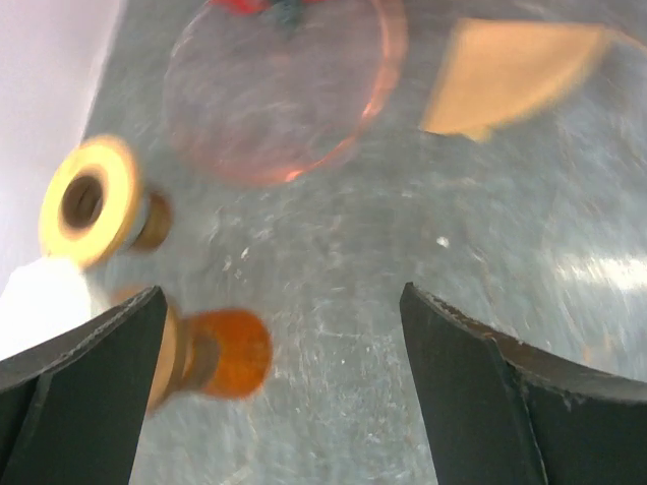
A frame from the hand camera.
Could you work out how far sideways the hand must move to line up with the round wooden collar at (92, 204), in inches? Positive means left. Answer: +7.0
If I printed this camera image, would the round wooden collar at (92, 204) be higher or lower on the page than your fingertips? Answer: Higher
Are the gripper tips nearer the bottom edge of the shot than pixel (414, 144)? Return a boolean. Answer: True
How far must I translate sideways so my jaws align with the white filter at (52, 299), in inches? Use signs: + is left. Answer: +5.6
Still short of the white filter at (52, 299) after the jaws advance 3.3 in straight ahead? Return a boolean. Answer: False
